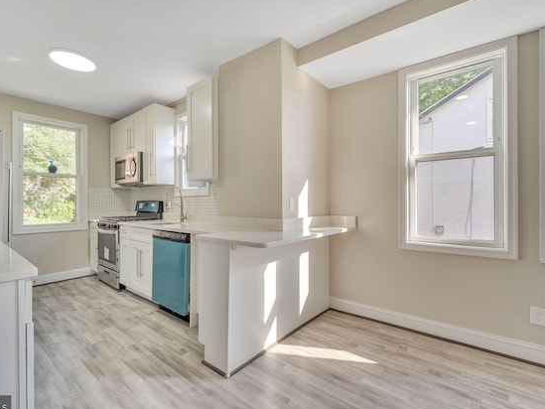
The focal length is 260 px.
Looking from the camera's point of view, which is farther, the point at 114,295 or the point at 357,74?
the point at 114,295

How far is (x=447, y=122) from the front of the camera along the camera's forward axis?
2391 mm

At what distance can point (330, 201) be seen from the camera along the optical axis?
2943 millimetres

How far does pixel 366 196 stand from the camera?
2715 mm

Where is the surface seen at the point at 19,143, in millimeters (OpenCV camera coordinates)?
(-3425, -827, 3328)

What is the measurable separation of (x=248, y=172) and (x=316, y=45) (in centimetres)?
128

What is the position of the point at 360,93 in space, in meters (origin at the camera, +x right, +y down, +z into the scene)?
(0.91, -1.16, 2.75)

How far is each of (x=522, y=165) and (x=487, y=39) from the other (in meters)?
1.01

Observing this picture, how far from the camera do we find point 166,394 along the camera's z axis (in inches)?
60.4

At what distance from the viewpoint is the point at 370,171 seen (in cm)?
269

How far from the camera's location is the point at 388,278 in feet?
8.45

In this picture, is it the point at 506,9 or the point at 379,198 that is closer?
the point at 506,9

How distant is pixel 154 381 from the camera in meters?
1.64

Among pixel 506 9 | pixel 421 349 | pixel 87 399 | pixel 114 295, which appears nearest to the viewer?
pixel 87 399

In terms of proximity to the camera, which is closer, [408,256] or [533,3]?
[533,3]

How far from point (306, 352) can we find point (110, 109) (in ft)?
13.9

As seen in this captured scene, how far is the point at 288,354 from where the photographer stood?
1995 mm

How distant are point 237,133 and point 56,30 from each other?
1.72m

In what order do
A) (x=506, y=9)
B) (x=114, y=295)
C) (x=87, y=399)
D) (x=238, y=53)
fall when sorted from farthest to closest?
(x=114, y=295), (x=238, y=53), (x=506, y=9), (x=87, y=399)

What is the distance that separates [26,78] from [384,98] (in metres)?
3.97

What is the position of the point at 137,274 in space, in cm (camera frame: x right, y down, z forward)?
(-162, 83, 300)

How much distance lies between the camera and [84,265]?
3.89 m

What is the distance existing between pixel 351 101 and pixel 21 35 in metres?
3.09
